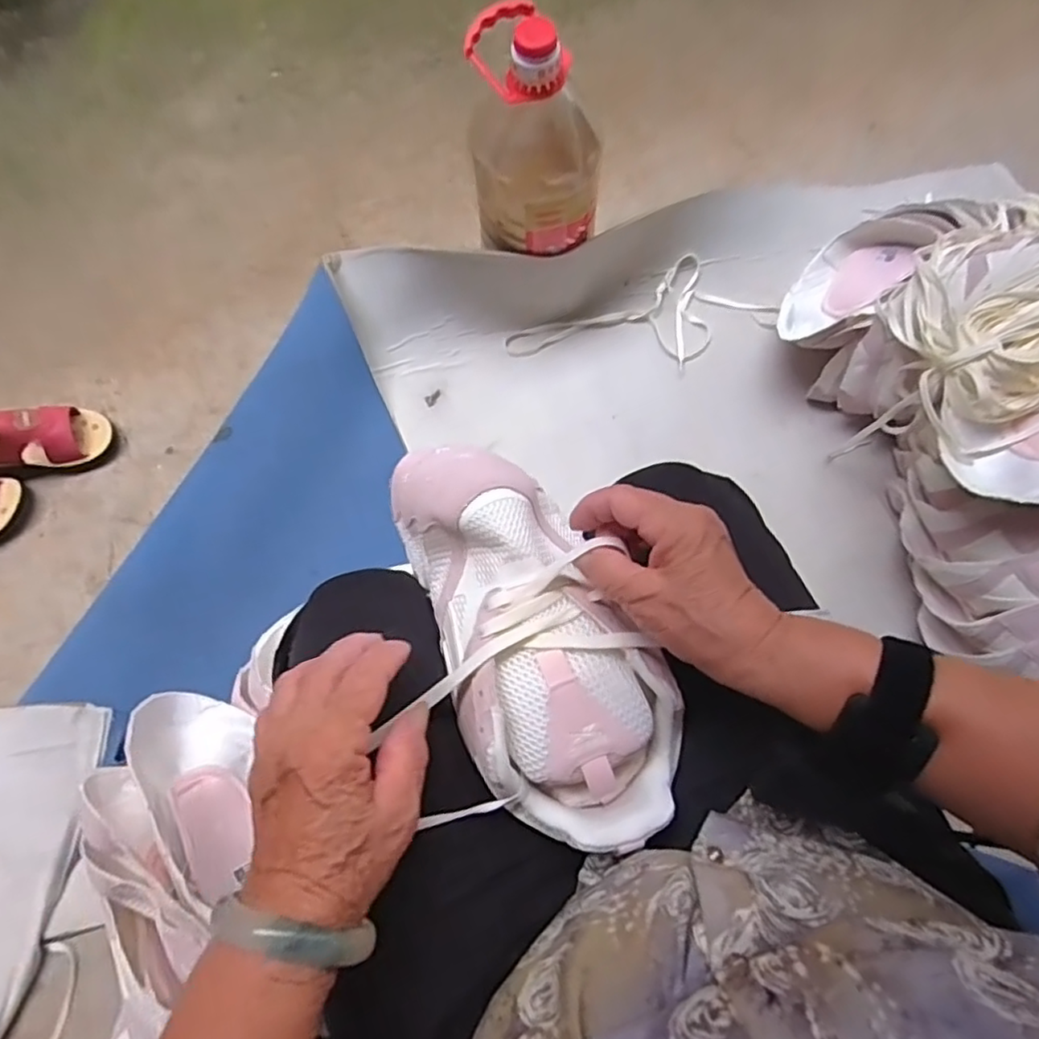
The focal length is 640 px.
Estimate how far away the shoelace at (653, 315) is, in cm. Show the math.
Edge pixels: (516, 356), (724, 261)
True size ≈ 32.7 cm
Size in the image = √((724 - 516)² + (356 - 261)²) = 229 px
Distance = focal length · true size / size in the image = 640 · 32.7 / 229 = 91.4 cm
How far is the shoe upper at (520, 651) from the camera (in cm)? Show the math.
Edge pixels: (451, 447), (623, 854)
True size ≈ 25.8 cm
Size in the image = √((623 - 451)² + (854 - 447)²) = 442 px
Distance = focal length · true size / size in the image = 640 · 25.8 / 442 = 37.4 cm
